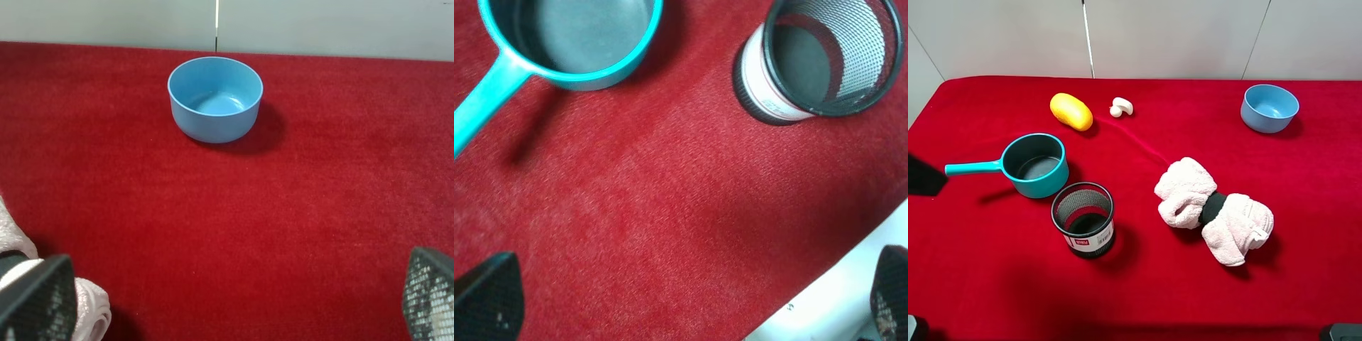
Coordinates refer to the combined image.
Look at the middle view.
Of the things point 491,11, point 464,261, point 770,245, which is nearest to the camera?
point 491,11

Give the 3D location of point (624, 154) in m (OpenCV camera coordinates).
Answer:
(-0.045, -0.012, 0.345)

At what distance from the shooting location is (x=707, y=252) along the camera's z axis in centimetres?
35.4

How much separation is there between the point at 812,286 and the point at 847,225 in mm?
59

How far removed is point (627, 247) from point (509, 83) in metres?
0.152

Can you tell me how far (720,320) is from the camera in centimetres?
35.5

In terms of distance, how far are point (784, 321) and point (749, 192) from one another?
0.118 metres

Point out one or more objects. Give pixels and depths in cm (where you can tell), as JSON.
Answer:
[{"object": "teal saucepan", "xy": [571, 39], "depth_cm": 33.5}, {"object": "red cloth", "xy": [667, 198], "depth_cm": 34.9}, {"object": "mesh pen cup", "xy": [819, 60]}]

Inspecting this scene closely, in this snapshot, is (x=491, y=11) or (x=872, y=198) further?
(x=872, y=198)

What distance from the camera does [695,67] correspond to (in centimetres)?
35.2

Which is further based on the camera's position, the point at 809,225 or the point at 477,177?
the point at 809,225

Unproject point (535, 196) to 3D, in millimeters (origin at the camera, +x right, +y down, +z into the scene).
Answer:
(-112, 22, 335)

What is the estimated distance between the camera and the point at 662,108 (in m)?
0.349

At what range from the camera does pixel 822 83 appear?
358 mm

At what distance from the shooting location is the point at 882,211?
1.218 ft

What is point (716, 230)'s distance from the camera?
0.355m

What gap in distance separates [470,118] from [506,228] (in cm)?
10.4

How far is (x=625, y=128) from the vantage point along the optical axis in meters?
0.345
